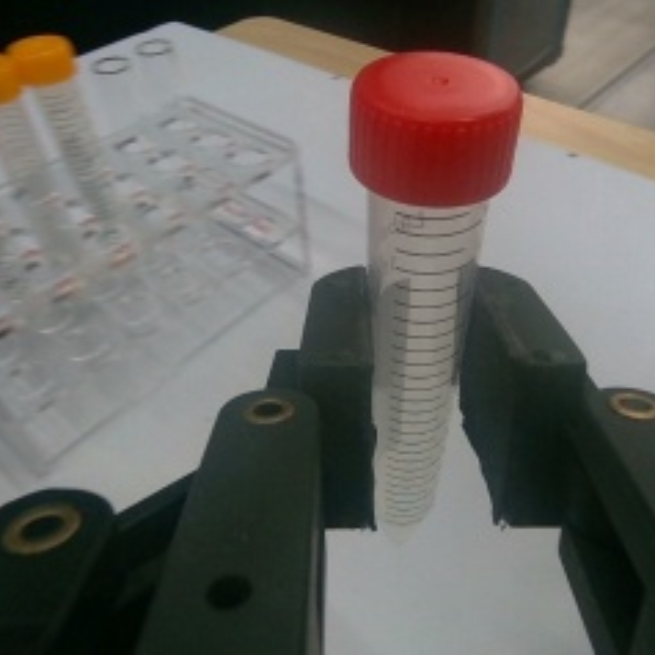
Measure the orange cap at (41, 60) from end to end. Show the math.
Physical size ≈ 1.9 cm
Opposite edges: (15, 60), (72, 60)
Size in pixels = 72 - 15 = 57 px
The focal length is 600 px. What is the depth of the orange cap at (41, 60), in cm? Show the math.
Depth = focal length × physical size / size in pixels = 600 × 1.9 / 57 = 20.0 cm
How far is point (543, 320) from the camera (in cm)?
8.5
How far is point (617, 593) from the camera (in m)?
0.068
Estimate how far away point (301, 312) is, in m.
0.289
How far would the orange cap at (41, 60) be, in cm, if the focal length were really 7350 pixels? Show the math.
Depth = focal length × physical size / size in pixels = 7350 × 1.9 / 57 = 245.0 cm
